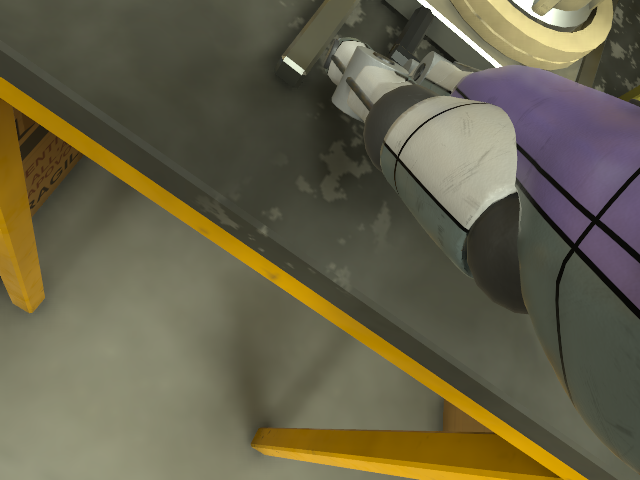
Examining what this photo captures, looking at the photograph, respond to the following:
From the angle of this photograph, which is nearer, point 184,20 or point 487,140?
point 487,140

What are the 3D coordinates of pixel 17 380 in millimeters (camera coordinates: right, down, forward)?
(-386, 179, 674)

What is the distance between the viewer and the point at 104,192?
0.791 m

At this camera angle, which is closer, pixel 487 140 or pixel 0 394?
pixel 487 140

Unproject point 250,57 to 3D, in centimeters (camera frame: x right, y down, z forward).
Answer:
(-2.8, -7.4, 21.3)

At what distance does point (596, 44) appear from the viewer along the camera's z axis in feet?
0.865

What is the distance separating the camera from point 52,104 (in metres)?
0.189

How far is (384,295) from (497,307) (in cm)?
5.6

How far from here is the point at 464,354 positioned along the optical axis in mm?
213

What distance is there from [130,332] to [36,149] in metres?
0.282

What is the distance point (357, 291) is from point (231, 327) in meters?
0.637

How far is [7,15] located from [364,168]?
0.138m

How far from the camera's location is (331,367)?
859mm

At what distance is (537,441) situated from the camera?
0.775 ft

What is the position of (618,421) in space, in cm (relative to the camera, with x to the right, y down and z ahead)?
(3.6, 2.2, 6.3)

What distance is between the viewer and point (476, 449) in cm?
35.5

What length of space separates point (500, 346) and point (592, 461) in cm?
6.5

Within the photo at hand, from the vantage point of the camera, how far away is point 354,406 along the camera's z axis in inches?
33.66

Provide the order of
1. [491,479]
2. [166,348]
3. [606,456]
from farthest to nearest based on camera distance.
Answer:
[166,348] → [491,479] → [606,456]

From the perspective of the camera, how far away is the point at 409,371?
253mm

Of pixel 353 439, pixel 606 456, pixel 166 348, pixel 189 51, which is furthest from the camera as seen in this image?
pixel 166 348

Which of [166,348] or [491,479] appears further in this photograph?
[166,348]

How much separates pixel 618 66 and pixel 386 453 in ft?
1.104
